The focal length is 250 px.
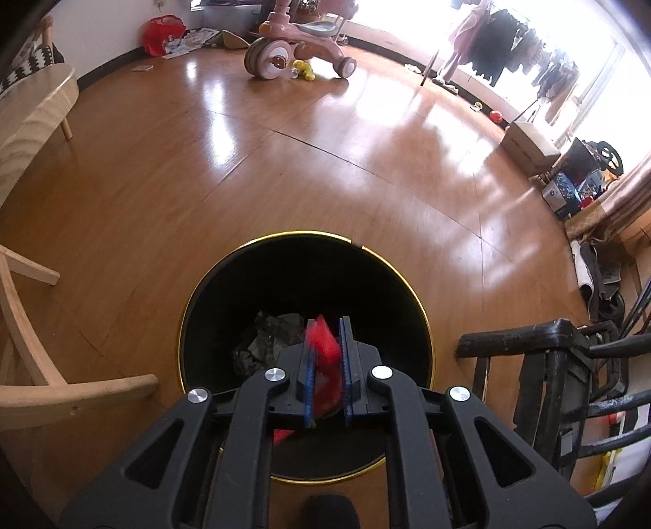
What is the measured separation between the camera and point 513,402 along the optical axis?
19.14 inches

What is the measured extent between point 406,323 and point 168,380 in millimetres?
406

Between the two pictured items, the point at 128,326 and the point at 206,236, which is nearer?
the point at 128,326

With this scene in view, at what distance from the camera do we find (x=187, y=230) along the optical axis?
492 mm

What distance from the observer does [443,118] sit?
129.2cm

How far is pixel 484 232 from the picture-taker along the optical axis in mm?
787

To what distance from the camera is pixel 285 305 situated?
377 mm

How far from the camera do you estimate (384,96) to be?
118.2cm

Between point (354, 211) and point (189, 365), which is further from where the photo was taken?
point (354, 211)

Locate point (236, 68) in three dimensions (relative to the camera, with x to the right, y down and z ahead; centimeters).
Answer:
(-48.8, -105.1, 97.3)

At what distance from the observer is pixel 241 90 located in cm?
84.8

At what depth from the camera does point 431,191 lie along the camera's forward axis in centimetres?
80.2

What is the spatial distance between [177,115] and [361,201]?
0.747 m

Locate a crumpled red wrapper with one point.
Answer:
(324,358)

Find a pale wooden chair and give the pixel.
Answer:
(61, 391)

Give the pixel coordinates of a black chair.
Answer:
(549, 366)

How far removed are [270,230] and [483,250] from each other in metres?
0.690

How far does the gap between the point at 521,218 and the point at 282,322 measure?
49.72 inches

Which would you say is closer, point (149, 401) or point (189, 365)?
point (189, 365)

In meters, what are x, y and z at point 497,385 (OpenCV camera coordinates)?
(0.465, 0.331, 0.501)
